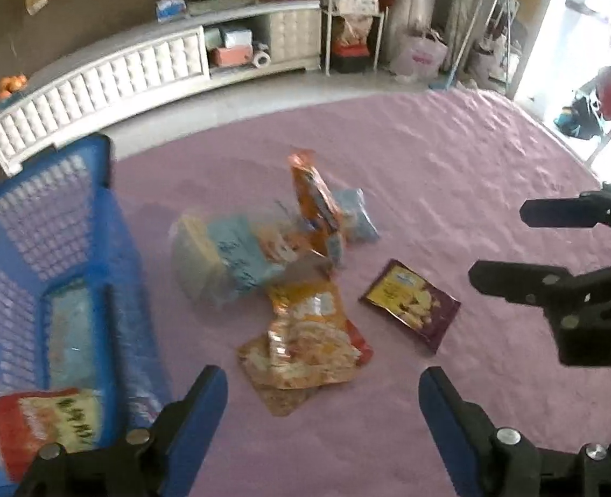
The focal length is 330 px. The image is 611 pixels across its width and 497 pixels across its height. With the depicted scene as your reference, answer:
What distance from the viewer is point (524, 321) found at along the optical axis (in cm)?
24.9

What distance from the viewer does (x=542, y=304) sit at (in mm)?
101

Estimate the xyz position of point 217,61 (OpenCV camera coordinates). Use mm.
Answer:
(-420, -888, 1343)

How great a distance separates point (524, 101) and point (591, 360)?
1973 millimetres

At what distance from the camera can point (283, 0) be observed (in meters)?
1.229

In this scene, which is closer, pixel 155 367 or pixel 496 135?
pixel 155 367

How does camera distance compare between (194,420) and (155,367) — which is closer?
(194,420)

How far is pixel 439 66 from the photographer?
1509mm

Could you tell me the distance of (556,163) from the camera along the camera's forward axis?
417mm

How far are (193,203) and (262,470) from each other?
266 millimetres

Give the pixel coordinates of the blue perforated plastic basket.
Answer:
[20,264]

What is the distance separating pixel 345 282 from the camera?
0.277 m

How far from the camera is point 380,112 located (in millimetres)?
462

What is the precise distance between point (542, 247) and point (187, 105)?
4.933 ft

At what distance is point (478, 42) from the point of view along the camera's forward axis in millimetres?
1608

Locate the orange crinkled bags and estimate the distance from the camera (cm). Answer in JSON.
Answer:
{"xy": [306, 346], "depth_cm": 23.3}

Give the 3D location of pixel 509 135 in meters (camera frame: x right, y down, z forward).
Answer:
(0.333, -0.197, 0.450)

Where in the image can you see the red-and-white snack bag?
[42,425]

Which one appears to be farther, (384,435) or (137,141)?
(137,141)

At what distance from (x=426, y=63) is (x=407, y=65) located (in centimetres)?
10.6
